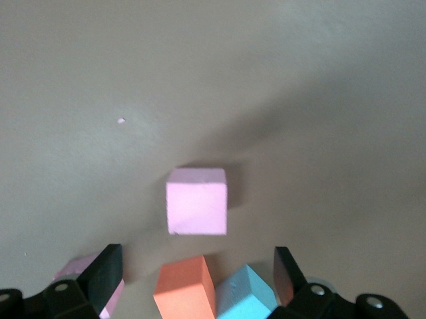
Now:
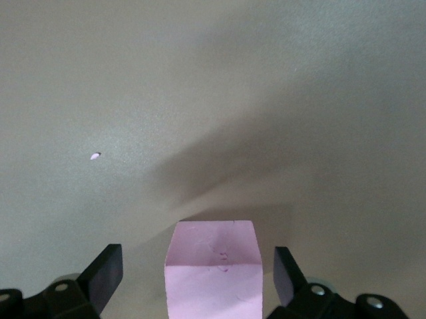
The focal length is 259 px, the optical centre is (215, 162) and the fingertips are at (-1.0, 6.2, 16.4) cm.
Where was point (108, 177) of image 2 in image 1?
[128, 135]
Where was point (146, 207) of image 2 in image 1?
[153, 156]
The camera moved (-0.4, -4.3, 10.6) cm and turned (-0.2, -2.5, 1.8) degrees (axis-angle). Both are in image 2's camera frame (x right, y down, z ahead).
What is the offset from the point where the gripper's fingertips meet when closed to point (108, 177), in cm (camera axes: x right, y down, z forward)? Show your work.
Match in image 1: (128, 135)
Lens distortion: small
Corrected for the turn = (128, 135) rotated by (0.2, 2.5, -1.8) degrees = (140, 137)
Shift in y = 137 - 177 = -40 px
Pixels from centre = 137 - 162 = -25 px
Depth = (focal length · move down - pixels from centre · move ahead) / shift = (259 · (-4.3) - (-25) · 10.6) / (-40) = (-1113.7 - (-265)) / (-40) = -848.7 / (-40) = 21.2 cm
Right of the camera = (x - centre x) · depth / focal length = (108 - 215) · 21.2 / 259 = -8.8 cm
Down from the camera = (y - centre y) · depth / focal length = (177 - 162) · 21.2 / 259 = 1.2 cm
Offset = (right, down, depth) - fingertips = (-8.8, 1.2, 21.2) - (-1.0, 6.2, 16.4) = (-7.8, -5.0, 4.8) cm
Between the fingers? no
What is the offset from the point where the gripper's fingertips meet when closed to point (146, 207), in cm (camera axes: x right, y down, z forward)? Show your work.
Match in image 1: (153, 156)
Lens distortion: small
Corrected for the turn = (153, 156) rotated by (0.2, 2.5, -1.8) degrees = (165, 157)
Shift in y = 157 - 207 = -50 px
Pixels from centre = 157 - 162 = -5 px
Depth = (focal length · move down - pixels from centre · move ahead) / shift = (259 · (-4.3) - (-5) · 10.6) / (-50) = (-1113.7 - (-53)) / (-50) = -1060.7 / (-50) = 21.2 cm
Right of the camera = (x - centre x) · depth / focal length = (146 - 215) · 21.2 / 259 = -5.6 cm
Down from the camera = (y - centre y) · depth / focal length = (207 - 162) · 21.2 / 259 = 3.7 cm
Offset = (right, down, depth) - fingertips = (-5.6, 3.7, 21.2) - (-1.0, 6.2, 16.4) = (-4.6, -2.5, 4.8) cm
Between the fingers? no
